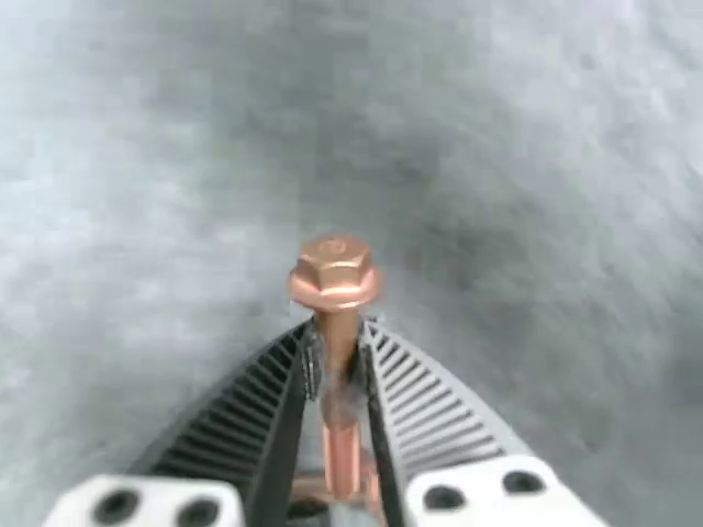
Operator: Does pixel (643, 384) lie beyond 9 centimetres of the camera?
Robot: Yes.
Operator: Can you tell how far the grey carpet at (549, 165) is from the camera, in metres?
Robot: Estimated at 0.156 metres.
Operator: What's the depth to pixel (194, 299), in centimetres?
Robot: I'd say 18.1 centimetres.
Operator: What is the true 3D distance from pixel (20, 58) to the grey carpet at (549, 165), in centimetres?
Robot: About 20.4 centimetres.
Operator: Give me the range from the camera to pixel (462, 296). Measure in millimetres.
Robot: Somewhere near 161 millimetres.
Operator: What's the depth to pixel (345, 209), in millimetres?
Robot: I'd estimate 169 millimetres.
